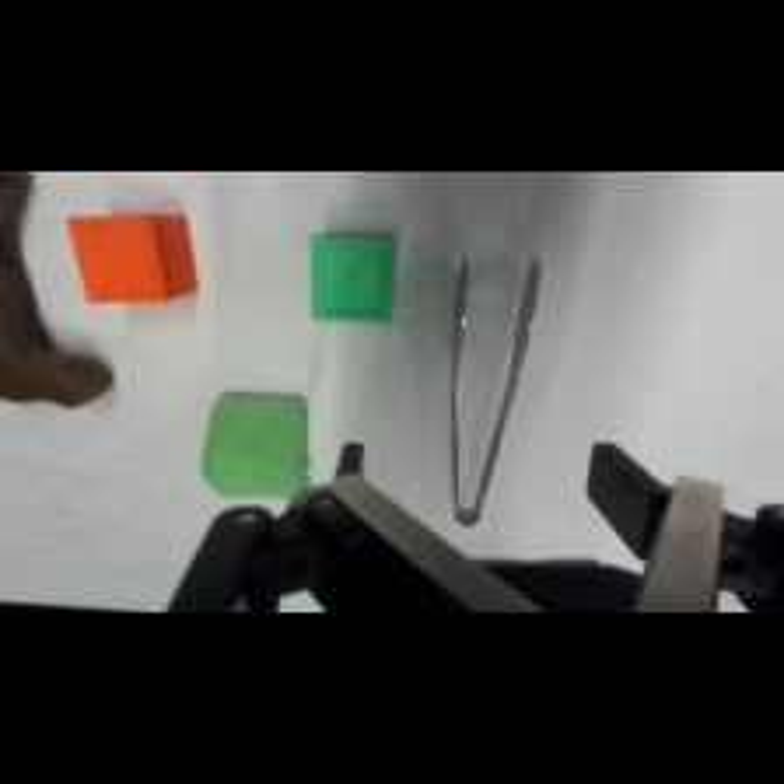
**The red block seen at (131, 257) is the destination. Which way should the green block seen at (355, 278) be pushed: left or right?**
left

**Is a finger opening of 10 cm too small for the green block seen at (355, 278)?**
no

